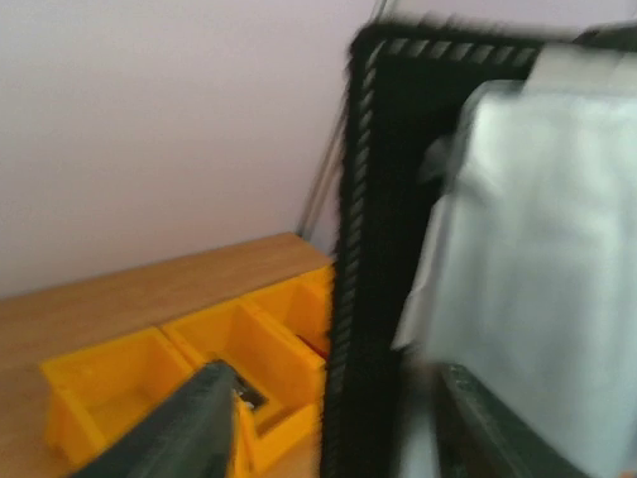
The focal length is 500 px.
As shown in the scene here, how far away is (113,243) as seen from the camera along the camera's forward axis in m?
0.705

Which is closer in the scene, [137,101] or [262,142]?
[137,101]

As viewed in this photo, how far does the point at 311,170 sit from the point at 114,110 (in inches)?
17.59

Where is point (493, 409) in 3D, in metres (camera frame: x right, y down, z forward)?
(0.026, 0.025, 0.073)

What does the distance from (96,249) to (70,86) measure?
23.4 cm

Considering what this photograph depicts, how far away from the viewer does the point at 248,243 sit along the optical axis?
3.061ft

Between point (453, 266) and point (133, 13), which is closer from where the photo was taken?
point (453, 266)

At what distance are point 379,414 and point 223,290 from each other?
2.309ft

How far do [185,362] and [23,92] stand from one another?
12.84 inches

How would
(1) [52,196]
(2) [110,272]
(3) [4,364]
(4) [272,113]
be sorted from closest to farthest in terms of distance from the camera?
1. (3) [4,364]
2. (1) [52,196]
3. (2) [110,272]
4. (4) [272,113]

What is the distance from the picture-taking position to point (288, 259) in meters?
0.930

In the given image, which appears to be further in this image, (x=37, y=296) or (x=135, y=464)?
(x=37, y=296)

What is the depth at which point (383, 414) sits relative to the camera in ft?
0.311

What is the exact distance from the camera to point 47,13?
0.489 meters

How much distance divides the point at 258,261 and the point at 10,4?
0.534 m

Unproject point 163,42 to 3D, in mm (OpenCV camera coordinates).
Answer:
(-190, -242, 600)

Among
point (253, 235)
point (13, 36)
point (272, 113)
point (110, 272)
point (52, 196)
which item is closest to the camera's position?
point (13, 36)

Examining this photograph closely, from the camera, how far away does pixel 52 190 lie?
59.4 cm

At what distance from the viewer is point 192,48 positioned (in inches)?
25.01

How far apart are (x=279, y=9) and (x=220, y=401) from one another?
722mm

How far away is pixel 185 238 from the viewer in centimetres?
80.9

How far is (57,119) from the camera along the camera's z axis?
0.553 m

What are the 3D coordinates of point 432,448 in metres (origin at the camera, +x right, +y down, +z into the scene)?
(0.021, 0.039, 0.093)
